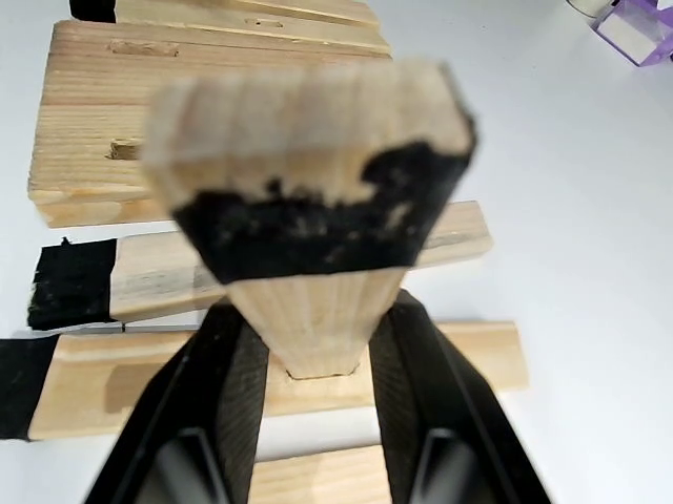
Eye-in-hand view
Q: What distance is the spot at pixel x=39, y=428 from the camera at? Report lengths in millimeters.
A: About 111 millimeters.
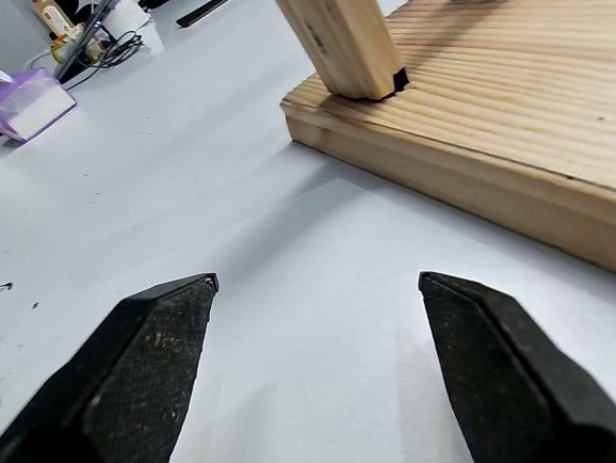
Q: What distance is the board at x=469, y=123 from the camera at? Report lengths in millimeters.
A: About 127 millimeters.
